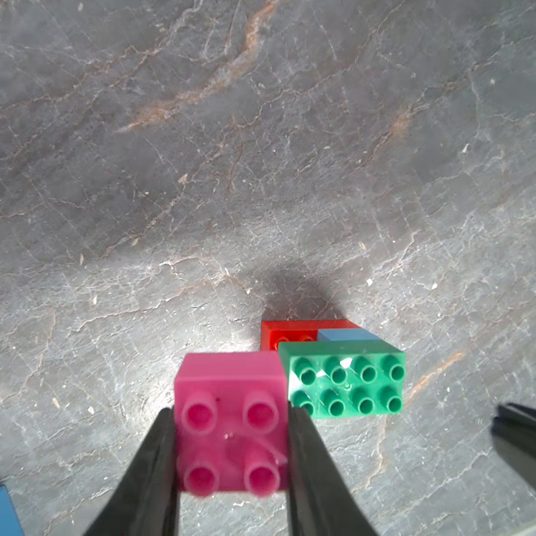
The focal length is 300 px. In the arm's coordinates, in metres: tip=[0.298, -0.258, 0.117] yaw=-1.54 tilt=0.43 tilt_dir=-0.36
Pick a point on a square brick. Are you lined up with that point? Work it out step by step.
Square brick: at (232, 385)
Where the gripper would land: (228, 430)
Offset right in the picture ~ 0.000 m
Offset up in the picture ~ 0.019 m
Picture right, in the arm's axes = (cos(yaw), sin(yaw)) = (cos(-1.54), sin(-1.54)) = (0.031, -1.000)
Picture up, in the arm's axes = (-sin(yaw), cos(yaw)) = (1.000, 0.031)
Move = offset right * picture right + offset up * picture up = 0.000 * (0.031, -1.000) + 0.019 * (1.000, 0.031) = (0.019, 0.001) m
Goal = tip + move = (0.298, -0.258) + (0.019, 0.001) = (0.317, -0.257) m
Length of the move = sqrt(0.019**2 + 0.001**2) = 0.019 m
Lined up (within 0.02 m)? 0.019 < 0.02, so yes
